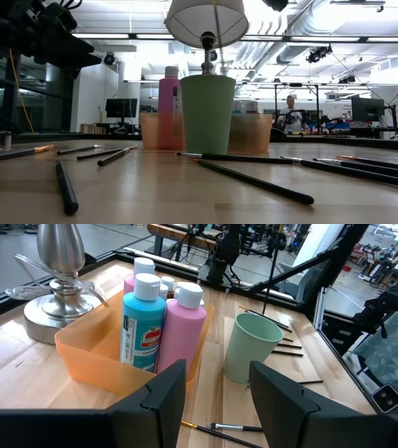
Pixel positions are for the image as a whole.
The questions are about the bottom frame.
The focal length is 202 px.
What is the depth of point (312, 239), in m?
3.287
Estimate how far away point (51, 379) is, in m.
0.276
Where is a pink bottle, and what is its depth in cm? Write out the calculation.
Position in the image: (184, 324)
Edges: (163, 326), (201, 333)
Size in the image = √((201 - 163)² + (333 - 326)²) = 39 px
Physical size ≈ 4.6 cm
Depth = focal length · physical size / size in the image = 202 · 4.6 / 39 = 23.8 cm
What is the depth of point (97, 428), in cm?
3.5
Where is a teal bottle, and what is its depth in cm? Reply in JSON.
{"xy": [143, 326], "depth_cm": 22.9}
